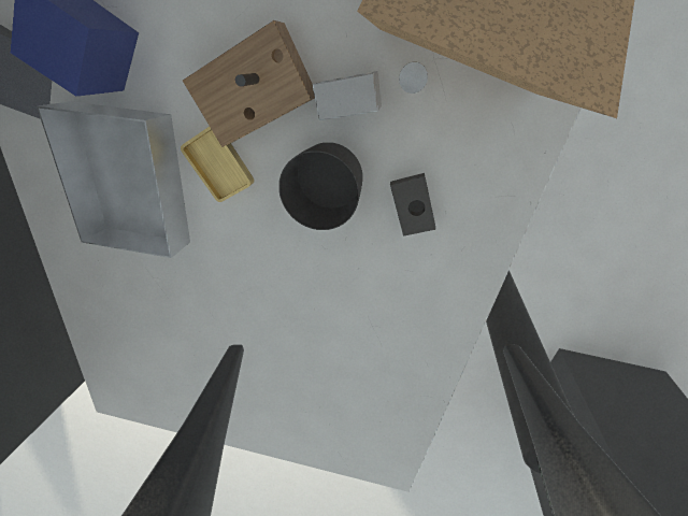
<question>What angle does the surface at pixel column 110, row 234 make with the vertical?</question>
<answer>0 degrees.</answer>
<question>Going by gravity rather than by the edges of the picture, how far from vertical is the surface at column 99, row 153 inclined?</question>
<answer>90 degrees.</answer>
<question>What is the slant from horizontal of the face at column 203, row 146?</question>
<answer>0 degrees.</answer>
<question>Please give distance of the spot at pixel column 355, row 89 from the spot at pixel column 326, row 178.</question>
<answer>10.4 centimetres.</answer>
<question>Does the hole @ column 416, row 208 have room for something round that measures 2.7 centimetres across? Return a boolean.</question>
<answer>False</answer>
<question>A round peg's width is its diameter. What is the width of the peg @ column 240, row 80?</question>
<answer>0.9 centimetres.</answer>
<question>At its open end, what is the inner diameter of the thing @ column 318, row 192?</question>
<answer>7.7 centimetres.</answer>
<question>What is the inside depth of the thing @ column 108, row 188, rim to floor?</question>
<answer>4.0 centimetres.</answer>
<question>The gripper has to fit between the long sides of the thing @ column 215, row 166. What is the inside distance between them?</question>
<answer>4.5 centimetres.</answer>
